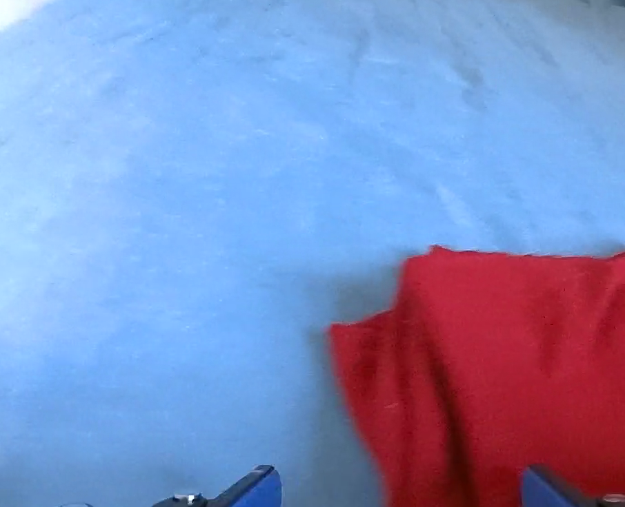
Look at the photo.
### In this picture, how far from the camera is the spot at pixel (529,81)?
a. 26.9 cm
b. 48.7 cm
b

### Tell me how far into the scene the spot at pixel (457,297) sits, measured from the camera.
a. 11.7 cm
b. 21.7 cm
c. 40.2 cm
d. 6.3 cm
b

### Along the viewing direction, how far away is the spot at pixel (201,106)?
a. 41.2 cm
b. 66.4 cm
a

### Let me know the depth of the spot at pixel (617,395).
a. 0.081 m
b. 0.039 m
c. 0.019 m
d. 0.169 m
d

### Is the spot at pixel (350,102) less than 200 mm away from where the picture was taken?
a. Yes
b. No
b

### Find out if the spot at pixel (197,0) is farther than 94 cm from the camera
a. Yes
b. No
b

